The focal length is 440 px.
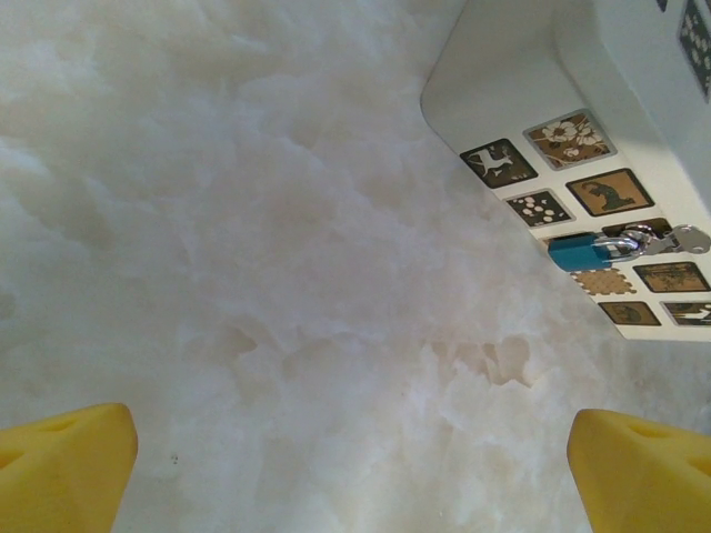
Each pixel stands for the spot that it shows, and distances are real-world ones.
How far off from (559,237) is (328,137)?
146 millimetres

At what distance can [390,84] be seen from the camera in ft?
0.652

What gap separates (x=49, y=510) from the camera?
7.0 centimetres

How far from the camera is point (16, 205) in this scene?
0.381 ft

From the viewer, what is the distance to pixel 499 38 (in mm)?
172

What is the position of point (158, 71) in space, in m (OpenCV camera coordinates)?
(-0.062, -0.064, 0.140)

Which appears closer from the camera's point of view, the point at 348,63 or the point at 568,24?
the point at 568,24

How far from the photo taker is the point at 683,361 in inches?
14.45

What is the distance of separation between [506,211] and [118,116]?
191 mm

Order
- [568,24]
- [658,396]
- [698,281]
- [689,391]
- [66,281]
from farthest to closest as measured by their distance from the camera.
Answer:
[689,391]
[658,396]
[698,281]
[568,24]
[66,281]

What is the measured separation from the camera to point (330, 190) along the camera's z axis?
17.5cm

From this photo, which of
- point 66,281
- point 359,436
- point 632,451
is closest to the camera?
point 632,451

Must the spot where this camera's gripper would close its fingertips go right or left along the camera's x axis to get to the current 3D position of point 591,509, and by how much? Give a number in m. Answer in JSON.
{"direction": "right", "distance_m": 0.048}

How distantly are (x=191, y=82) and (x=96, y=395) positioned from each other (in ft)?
0.339

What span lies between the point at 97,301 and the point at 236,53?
0.321ft

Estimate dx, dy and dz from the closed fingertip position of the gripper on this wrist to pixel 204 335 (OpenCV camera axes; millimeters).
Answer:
(-47, -13, 48)

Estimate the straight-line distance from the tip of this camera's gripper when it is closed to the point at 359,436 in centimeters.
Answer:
8.5

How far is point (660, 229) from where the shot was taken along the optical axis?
203 millimetres

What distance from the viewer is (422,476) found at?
190 millimetres

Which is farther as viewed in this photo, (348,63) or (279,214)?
(348,63)

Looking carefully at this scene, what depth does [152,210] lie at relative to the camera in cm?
13.6

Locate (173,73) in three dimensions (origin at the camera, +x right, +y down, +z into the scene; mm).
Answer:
(-58, -65, 143)

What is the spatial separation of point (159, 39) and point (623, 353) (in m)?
0.333

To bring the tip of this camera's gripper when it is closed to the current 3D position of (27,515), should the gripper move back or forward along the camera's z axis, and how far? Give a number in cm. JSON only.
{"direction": "back", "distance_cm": 2.9}

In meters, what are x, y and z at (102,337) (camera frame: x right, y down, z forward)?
(-0.071, 0.019, 0.125)

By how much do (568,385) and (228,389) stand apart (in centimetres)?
21.1

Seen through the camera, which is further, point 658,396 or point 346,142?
point 658,396
